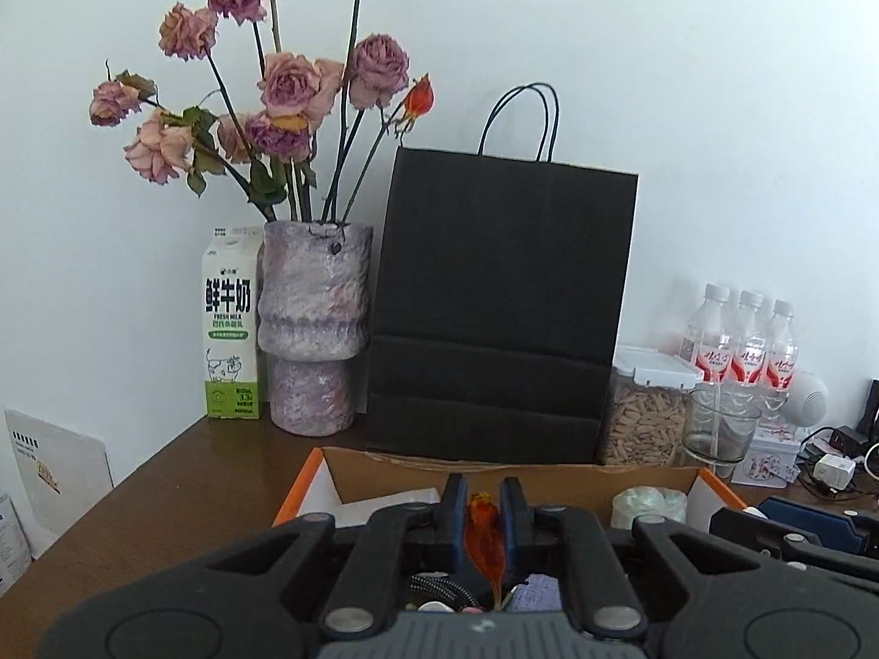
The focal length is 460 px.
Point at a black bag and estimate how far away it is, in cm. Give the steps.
Location: (500, 285)
Endpoints: (381, 256), (622, 289)
Size in pixels = sqrt((622 - 381)^2 + (289 - 256)^2) = 243 px
Actual size ≈ 25.0 cm
Depth = focal length * actual size / size in pixels = 460 * 25.0 / 243 = 47.3 cm
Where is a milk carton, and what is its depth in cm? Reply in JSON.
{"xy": [231, 261], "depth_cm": 46.2}
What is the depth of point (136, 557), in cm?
25.6
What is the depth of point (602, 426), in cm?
52.0
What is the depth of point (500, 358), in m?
0.48
